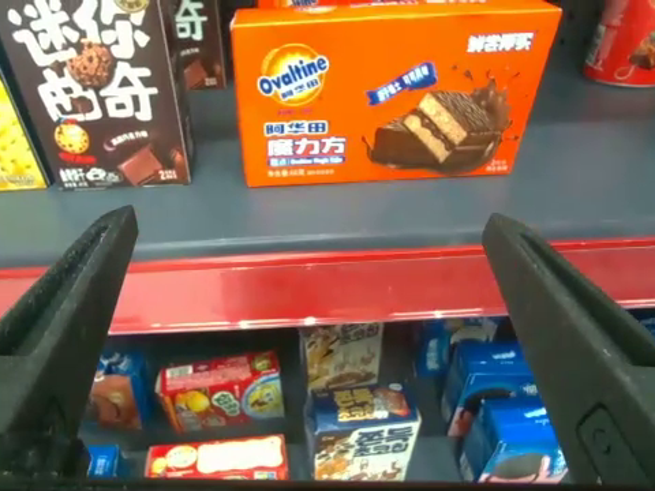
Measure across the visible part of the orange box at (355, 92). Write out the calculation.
True size: about 15.7 cm
Opposite edges: (238, 98), (536, 84)
Size in pixels = sqrt((536 - 238)^2 + (98 - 84)^2) = 298 px
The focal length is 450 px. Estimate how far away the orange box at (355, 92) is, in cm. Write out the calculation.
Distance = focal length * true size / size in pixels = 450 * 15.7 / 298 = 23.7 cm
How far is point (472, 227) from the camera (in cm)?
23.8
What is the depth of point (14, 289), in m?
0.24
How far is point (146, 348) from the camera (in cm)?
59.1
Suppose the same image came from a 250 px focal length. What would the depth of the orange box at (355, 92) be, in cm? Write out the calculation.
Distance = focal length * true size / size in pixels = 250 * 15.7 / 298 = 13.2 cm
